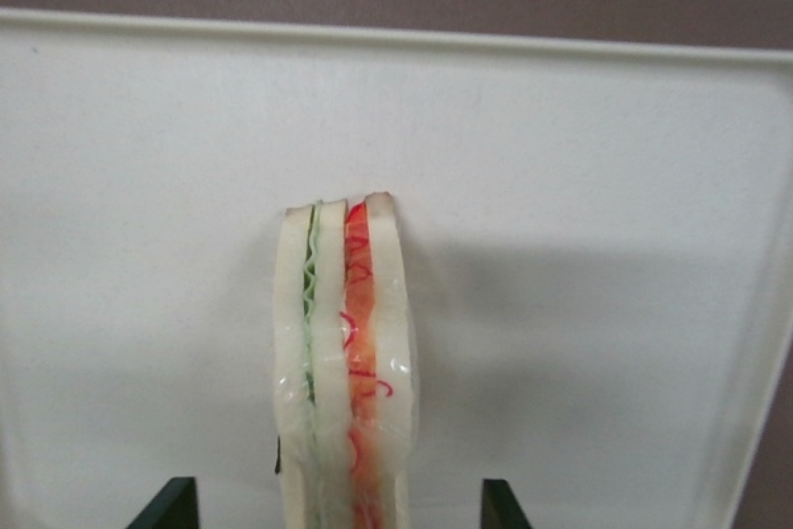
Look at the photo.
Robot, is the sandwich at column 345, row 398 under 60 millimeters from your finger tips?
Yep
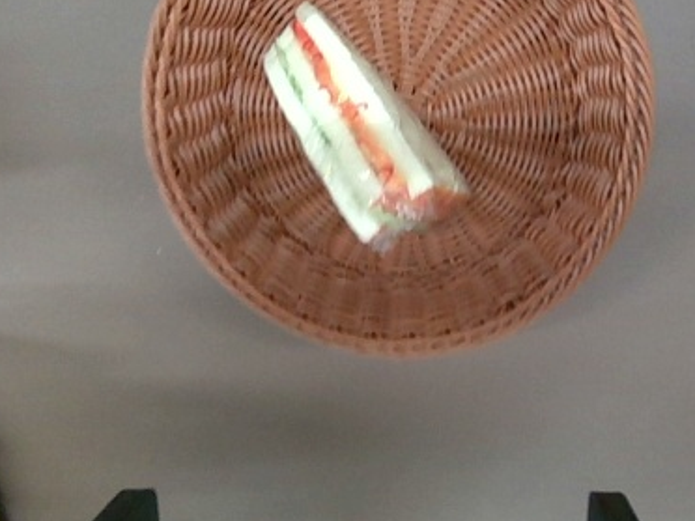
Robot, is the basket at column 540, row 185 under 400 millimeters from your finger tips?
Yep
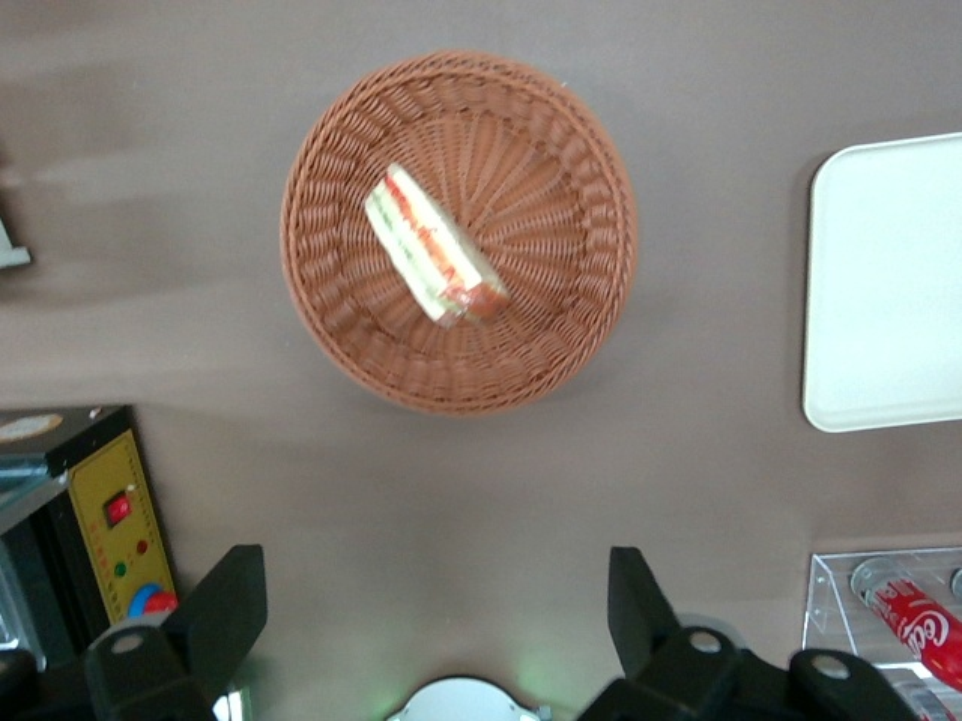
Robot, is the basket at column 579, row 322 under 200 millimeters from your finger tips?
Nope
